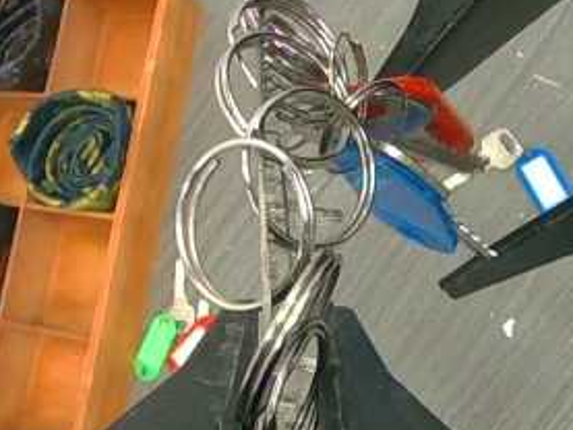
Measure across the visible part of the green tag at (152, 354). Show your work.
Actual span ≈ 4.6 cm
Edge pixels: (143, 376), (168, 318)
Apparent span = √((168 − 143)² + (376 − 318)²) = 63 px
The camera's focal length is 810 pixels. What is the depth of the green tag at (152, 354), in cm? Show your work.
Depth = focal length × actual span / apparent span = 810 × 4.6 / 63 = 59.1 cm
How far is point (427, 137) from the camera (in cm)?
14.7
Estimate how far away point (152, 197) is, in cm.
58.0
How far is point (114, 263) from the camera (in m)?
0.55
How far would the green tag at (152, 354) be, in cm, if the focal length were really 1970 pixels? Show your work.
Depth = focal length × actual span / apparent span = 1970 × 4.6 / 63 = 143.8 cm
